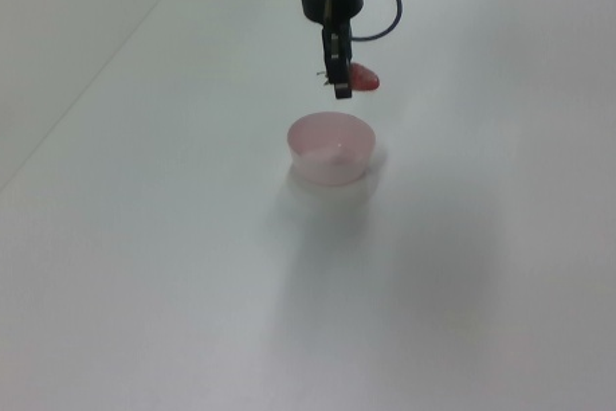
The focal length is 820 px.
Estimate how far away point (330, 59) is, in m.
0.98
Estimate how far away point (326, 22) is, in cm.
98.3
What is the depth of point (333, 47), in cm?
99.1
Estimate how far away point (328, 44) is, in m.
1.00
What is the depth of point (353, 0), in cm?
97.3
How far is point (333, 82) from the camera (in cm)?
102.4
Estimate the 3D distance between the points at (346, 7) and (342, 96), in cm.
13.7
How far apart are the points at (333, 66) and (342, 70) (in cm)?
1.4
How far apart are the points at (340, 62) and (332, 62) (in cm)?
1.0
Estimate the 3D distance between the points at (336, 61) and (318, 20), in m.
0.05
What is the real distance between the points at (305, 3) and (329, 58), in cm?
7.2
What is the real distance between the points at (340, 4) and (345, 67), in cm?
7.8
